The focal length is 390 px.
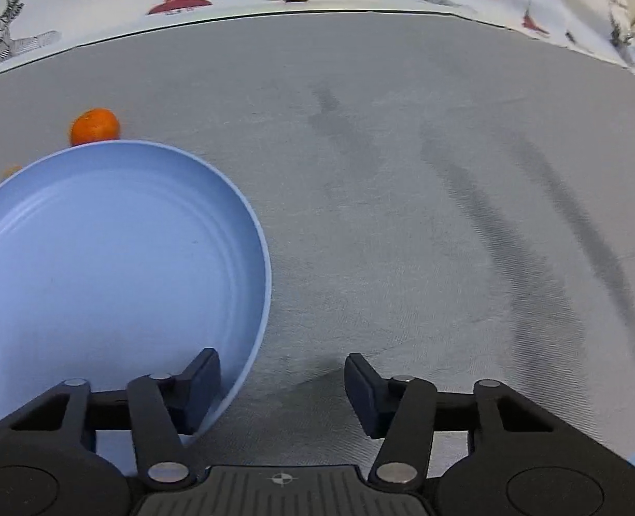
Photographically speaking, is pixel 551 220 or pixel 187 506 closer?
pixel 187 506

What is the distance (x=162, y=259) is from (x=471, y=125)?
0.26m

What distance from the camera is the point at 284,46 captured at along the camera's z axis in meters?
0.34

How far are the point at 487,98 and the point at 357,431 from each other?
0.32 meters

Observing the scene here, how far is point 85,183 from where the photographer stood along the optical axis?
19.8 centimetres

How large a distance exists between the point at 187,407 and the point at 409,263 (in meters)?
0.15

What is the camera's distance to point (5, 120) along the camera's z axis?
0.25 metres

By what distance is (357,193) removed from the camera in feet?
0.77

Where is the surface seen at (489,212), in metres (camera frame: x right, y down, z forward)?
(0.113, -0.030, 0.236)

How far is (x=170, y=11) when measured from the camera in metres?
0.38

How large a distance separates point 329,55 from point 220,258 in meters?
0.25

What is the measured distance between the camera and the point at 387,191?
0.776ft

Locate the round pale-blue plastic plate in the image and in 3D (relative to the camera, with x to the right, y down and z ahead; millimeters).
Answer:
(28, 233), at (-169, -16, 182)

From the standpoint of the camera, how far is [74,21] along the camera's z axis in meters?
0.35

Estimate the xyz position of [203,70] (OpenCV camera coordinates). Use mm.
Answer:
(-97, -165, 301)

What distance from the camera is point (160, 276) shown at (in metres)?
0.18

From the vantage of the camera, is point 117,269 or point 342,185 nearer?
point 117,269

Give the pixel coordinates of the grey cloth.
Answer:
(442, 181)
